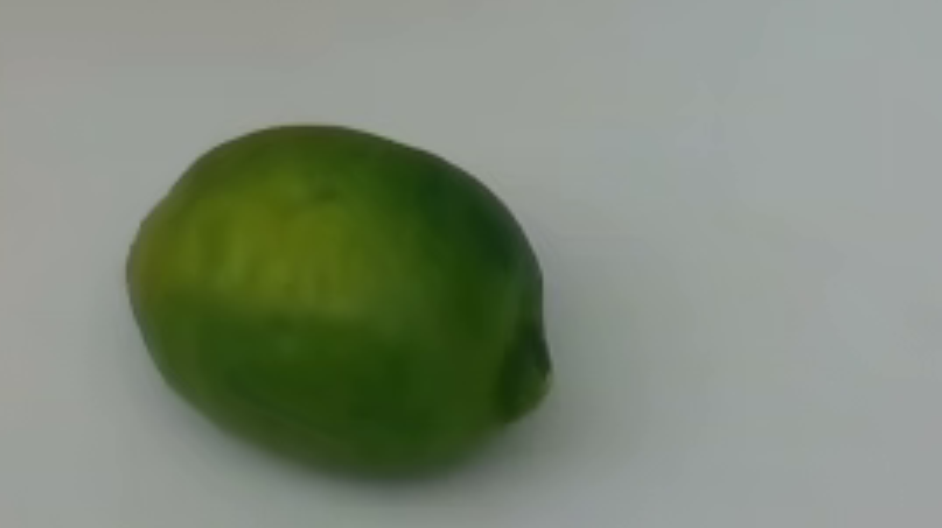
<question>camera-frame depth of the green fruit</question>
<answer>Roughly 0.386 m.</answer>
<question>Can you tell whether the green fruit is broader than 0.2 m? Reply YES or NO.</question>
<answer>NO</answer>
